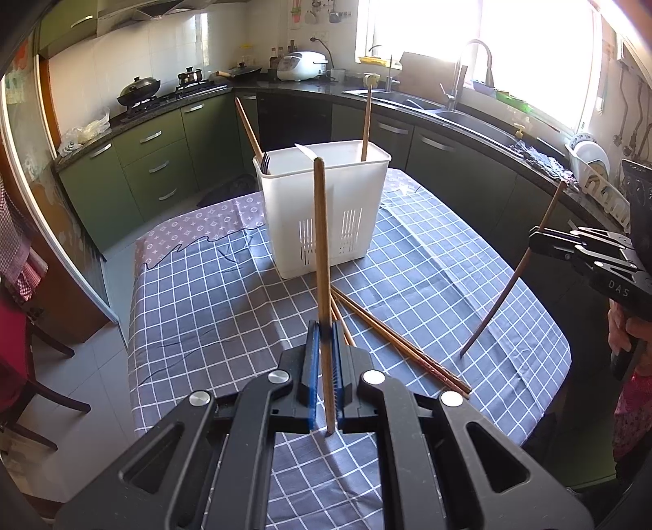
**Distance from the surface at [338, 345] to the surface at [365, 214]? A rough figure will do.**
roughly 0.22 m

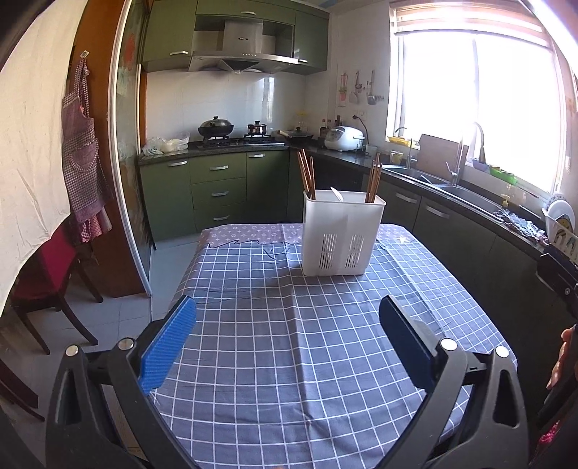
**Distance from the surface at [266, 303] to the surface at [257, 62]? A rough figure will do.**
roughly 2.07 m

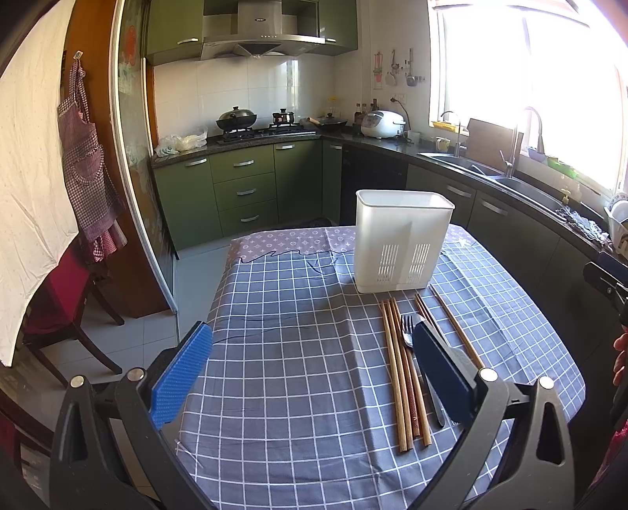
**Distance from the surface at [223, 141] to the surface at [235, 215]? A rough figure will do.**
roughly 0.58 m

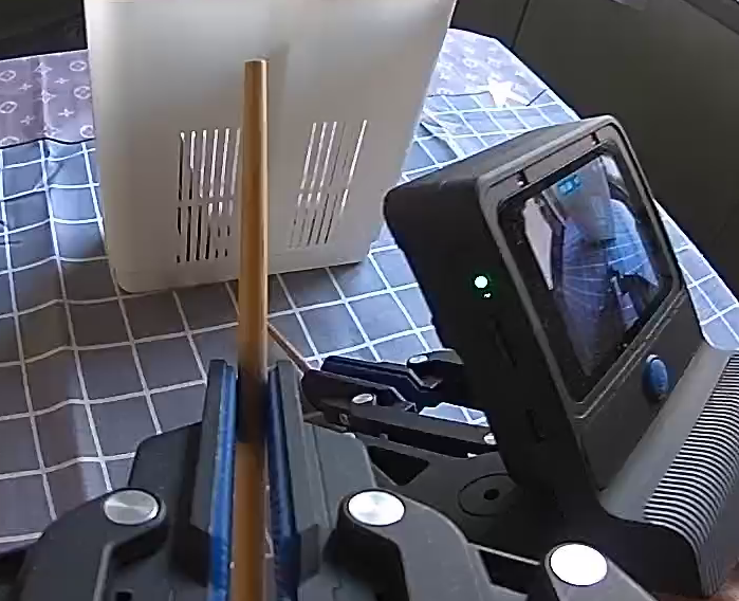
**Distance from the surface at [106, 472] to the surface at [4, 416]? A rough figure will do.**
roughly 0.05 m

